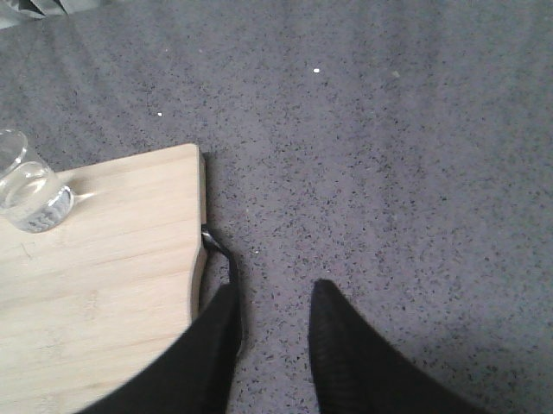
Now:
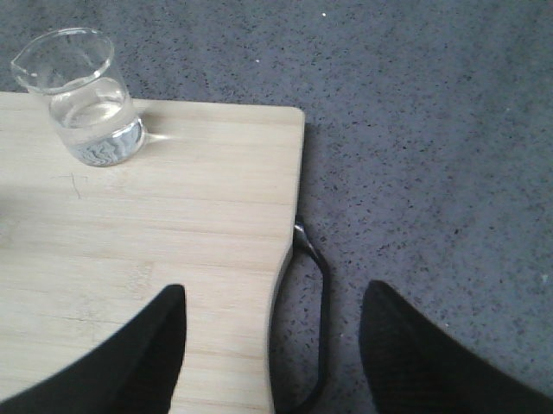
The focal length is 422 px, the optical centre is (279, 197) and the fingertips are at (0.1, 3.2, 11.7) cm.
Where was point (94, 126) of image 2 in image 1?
[27, 201]
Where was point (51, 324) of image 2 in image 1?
[27, 356]
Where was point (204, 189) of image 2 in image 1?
[127, 225]
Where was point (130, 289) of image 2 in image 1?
[81, 314]
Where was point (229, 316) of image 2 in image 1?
[159, 311]
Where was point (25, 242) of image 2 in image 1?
out of view
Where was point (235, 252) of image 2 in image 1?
[158, 264]
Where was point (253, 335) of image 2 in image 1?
[179, 319]
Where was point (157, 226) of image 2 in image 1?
[95, 263]
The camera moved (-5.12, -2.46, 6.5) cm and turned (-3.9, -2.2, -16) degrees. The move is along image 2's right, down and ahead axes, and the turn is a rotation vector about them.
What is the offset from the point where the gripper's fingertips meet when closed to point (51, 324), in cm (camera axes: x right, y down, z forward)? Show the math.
Match in image 1: (27, 356)
Lens distortion: small
With the camera's turn undone = (27, 356) rotated by (3.9, 2.2, 16) degrees = (24, 251)
Parallax in y = 251 − 324 = -73 px
Pixels from centre = 251 − 197 = 54 px
Depth = (focal length × move down − pixels from centre × move ahead) ÷ parallax = (422 × (-2.46) − 54 × 6.5) ÷ (-73) = (-1038.12 − 351) ÷ (-73) = -1389.12 ÷ (-73) = 19.0 cm
Right of the camera ≈ -10.1 cm
Down from the camera ≈ 5.7 cm
Offset = (right, down, depth) − fingertips = (-10.1, 5.7, 19.0) − (0.1, 3.2, 11.7) = (-10.2, 2.5, 7.3) cm
Would the fingertips close on that exact spot? no
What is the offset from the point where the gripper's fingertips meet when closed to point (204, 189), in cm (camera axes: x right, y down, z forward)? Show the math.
Match in image 1: (127, 225)
Lens distortion: small
With the camera's turn undone = (127, 225) rotated by (3.9, 2.2, 16) degrees = (147, 156)
Parallax in x = 147 − 204 = -57 px
Pixels from centre = 147 − 279 = -132 px
Depth = (focal length × move right − pixels from centre × move ahead) ÷ parallax = (422 × (-5.12) − (-132) × 6.5) ÷ (-57) = (-2160.64 − (-858)) ÷ (-57) = -1302.64 ÷ (-57) = 22.9 cm
Right of the camera = (x − centre x) × depth ÷ focal length = (204 − 279) × 22.9 ÷ 422 = -4.1 cm
Down from the camera = (y − centre y) × depth ÷ focal length = (189 − 197) × 22.9 ÷ 422 = -0.4 cm
Offset = (right, down, depth) − fingertips = (-4.1, -0.4, 22.9) − (0.1, 3.2, 11.7) = (-4.2, -3.6, 11.2) cm
Would the fingertips close on that exact spot? no
